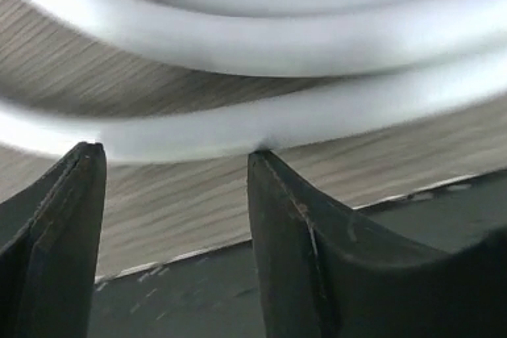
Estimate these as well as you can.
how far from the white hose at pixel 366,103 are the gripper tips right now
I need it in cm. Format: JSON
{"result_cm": 5.5}

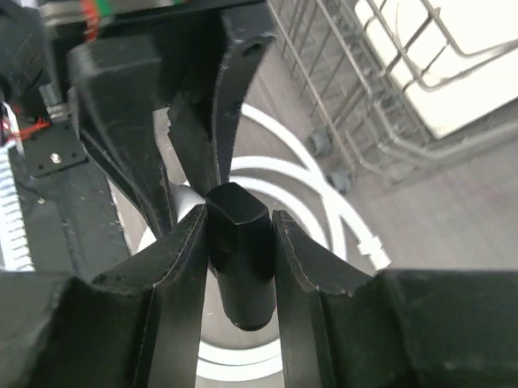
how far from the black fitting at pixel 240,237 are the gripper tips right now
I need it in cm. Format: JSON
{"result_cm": 3.5}

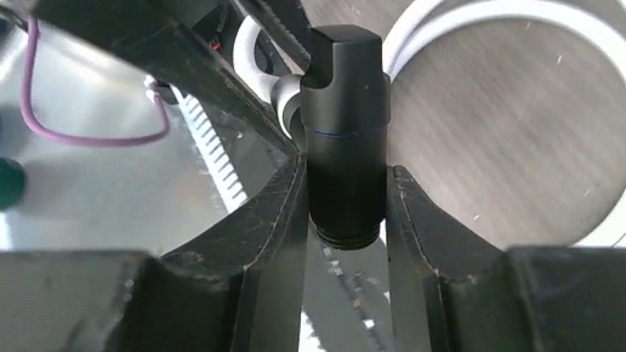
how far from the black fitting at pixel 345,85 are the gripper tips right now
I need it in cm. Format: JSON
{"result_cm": 3.7}

